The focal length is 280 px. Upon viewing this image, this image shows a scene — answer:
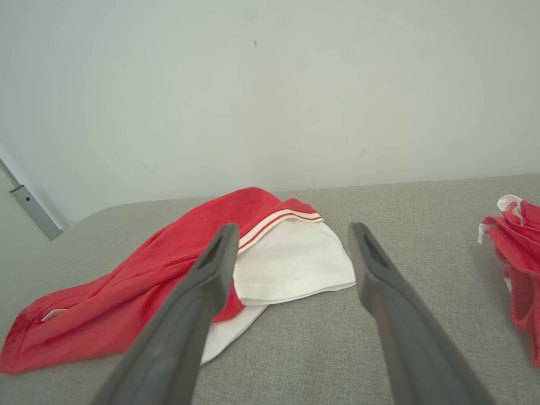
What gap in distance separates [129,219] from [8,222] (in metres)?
0.499

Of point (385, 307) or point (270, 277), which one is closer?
point (385, 307)

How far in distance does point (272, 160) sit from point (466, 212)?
418mm

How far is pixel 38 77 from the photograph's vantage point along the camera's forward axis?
2.354ft

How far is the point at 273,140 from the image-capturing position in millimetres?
618

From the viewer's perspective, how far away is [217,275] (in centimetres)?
8.7

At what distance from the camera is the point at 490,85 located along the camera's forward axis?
0.433 metres

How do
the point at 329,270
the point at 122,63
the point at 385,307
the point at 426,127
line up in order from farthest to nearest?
1. the point at 122,63
2. the point at 426,127
3. the point at 329,270
4. the point at 385,307

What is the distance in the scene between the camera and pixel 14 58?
70.8cm

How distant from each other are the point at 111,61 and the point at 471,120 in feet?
2.471

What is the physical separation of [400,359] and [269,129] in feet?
1.897

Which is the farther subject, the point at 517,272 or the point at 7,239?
the point at 7,239

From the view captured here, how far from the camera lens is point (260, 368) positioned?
0.233 meters

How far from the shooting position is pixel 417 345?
6.3 cm

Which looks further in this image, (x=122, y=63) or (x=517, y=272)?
(x=122, y=63)

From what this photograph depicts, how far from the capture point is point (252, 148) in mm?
645

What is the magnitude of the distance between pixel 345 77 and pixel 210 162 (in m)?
0.374

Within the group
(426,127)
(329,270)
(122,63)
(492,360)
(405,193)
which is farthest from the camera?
(122,63)

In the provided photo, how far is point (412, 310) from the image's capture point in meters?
0.070

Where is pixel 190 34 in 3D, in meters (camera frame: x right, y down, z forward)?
(-0.152, -0.327, 0.548)

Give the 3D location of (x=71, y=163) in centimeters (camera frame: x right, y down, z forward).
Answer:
(-57.4, -11.4, 85.5)

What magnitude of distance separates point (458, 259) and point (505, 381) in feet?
0.377

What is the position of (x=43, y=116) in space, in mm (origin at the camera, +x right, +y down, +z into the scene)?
(-601, -230, 783)
